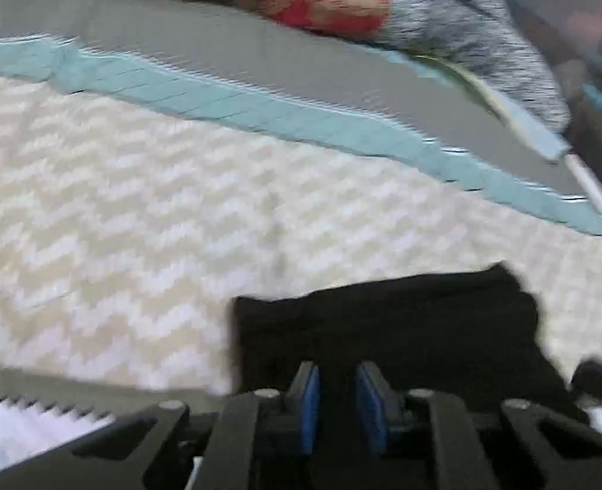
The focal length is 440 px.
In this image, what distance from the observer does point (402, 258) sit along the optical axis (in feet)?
1.223

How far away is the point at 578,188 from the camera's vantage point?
2.350 feet

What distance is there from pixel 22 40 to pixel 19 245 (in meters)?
0.291

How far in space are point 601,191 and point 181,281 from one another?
0.886m

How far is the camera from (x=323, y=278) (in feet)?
1.070

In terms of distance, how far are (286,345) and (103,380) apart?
0.343ft

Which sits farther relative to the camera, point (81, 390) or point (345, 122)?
point (345, 122)

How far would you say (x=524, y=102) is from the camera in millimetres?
795

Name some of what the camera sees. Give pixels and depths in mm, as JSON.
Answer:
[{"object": "quilt", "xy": [69, 197], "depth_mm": 281}]

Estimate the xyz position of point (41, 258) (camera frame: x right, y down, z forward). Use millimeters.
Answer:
(-163, 6, 240)

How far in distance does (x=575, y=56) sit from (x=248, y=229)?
1090 mm

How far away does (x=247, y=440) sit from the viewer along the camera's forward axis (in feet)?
0.261

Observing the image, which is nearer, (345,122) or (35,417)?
(35,417)

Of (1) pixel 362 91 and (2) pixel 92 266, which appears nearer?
(2) pixel 92 266

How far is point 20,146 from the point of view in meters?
0.287

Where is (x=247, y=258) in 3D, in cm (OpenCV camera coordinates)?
(-3.8, 1.0, 31.4)

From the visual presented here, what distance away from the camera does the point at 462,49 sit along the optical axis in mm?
762

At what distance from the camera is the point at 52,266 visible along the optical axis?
24.1 cm
